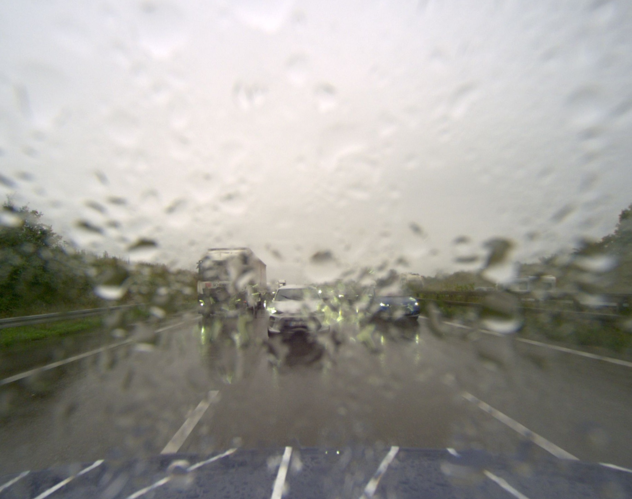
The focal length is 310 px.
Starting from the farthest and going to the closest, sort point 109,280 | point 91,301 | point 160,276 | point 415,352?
point 160,276, point 109,280, point 91,301, point 415,352

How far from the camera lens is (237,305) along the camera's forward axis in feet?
52.6

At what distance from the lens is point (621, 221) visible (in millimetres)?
54271

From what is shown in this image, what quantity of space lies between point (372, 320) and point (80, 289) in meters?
18.2

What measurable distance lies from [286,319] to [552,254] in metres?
58.5

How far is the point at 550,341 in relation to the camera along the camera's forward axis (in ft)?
28.6

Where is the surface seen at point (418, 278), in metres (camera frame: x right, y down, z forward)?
(13.42, 4.03, 43.46)

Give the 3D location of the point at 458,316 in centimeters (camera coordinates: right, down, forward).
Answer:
(572, 278, 1311)

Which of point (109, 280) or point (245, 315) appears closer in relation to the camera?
point (245, 315)

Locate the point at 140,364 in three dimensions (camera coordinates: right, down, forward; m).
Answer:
(-3.98, 2.58, 6.53)

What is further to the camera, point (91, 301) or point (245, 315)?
point (91, 301)

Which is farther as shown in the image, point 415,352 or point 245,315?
point 245,315

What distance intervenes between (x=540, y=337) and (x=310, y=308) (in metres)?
6.33

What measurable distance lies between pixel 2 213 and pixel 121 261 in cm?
1681

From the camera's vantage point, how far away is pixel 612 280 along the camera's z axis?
117 feet

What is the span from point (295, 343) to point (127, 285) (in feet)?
71.4

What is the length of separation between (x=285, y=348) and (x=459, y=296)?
9.40 meters

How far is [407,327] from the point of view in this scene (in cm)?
1221

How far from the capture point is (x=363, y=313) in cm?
1618

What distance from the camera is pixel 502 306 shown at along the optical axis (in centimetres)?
1340

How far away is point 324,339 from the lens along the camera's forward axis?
9.29 metres

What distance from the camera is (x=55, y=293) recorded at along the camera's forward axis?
1652 centimetres

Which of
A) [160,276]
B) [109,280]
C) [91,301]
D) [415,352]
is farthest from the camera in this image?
[160,276]
